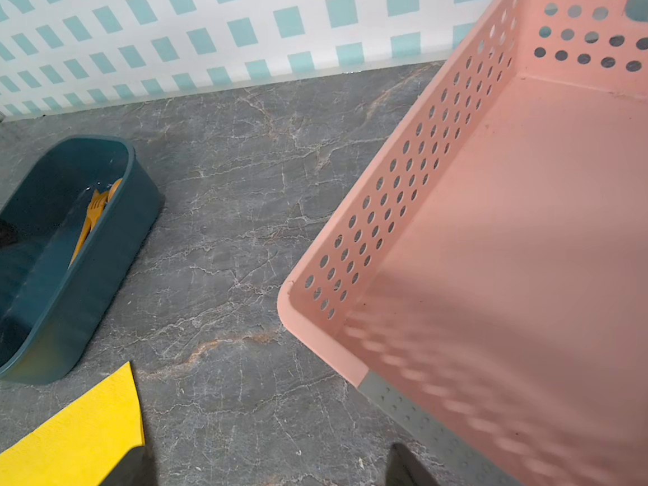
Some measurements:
The surface at <150, 324> is at a depth of 0.325 meters.
The surface at <478, 402> has a depth from the camera of 0.235 meters.
The camera sees the surface at <260, 31> at a depth of 0.440 meters.
The scene depth at the surface at <239, 351> is 0.291 meters.
In camera coordinates, the surface at <377, 395> has a depth of 0.173 meters.
The real-world distance between the surface at <377, 395> and the surface at <311, 152> is approximately 0.252 meters.
The camera is separated from the surface at <383, 407> by 0.170 meters.
